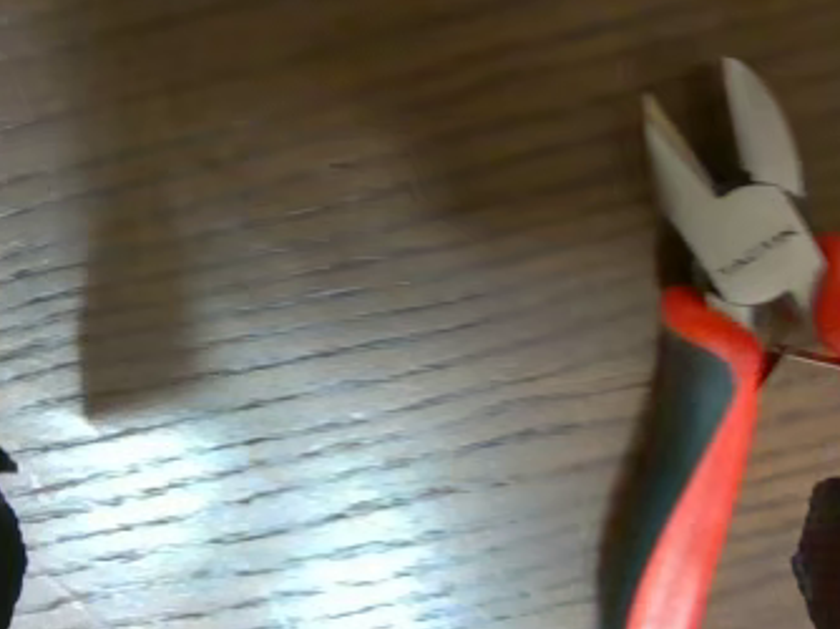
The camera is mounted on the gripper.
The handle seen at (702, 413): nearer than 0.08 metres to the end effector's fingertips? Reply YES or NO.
YES
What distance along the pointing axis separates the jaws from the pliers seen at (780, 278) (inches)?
0.8 inches.
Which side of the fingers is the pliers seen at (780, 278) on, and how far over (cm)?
About 4.8 centimetres to the right.
